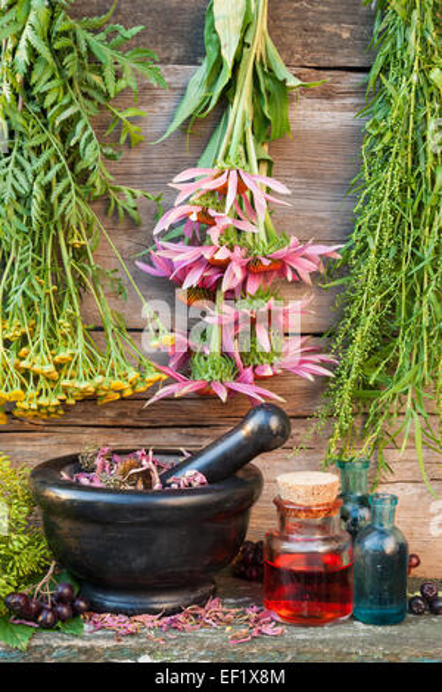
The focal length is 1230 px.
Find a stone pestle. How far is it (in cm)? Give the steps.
Pixel: (237, 445)
Opposite edges: (164, 483), (288, 417)
Size in the image = √((288 − 164)² + (483 − 417)²) = 140 px
Actual size ≈ 9.8 cm
Distance = focal length × actual size / size in the image = 1230 × 9.8 / 140 = 86.1 cm
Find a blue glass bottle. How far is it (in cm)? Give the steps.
Pixel: (380, 566)
Opposite edges: (379, 623), (382, 493)
Size in the image = √((382 − 379)² + (623 − 493)²) = 130 px
Actual size ≈ 9.0 cm
Distance = focal length × actual size / size in the image = 1230 × 9.0 / 130 = 85.2 cm
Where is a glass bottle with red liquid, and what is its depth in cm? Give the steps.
Pixel: (308, 554)
Opposite edges: (308, 473), (310, 625)
Size in the image = √((310 − 308)² + (625 − 473)²) = 152 px
Actual size ≈ 10.5 cm
Distance = focal length × actual size / size in the image = 1230 × 10.5 / 152 = 85.0 cm
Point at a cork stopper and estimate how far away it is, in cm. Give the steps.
Pixel: (308, 488)
Opposite edges: (279, 486), (338, 489)
Size in the image = √((338 − 279)² + (489 − 486)²) = 59 px
Actual size ≈ 4.1 cm
Distance = focal length × actual size / size in the image = 1230 × 4.1 / 59 = 85.5 cm
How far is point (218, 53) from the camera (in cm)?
95.1
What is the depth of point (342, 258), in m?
0.96
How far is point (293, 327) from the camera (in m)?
0.98
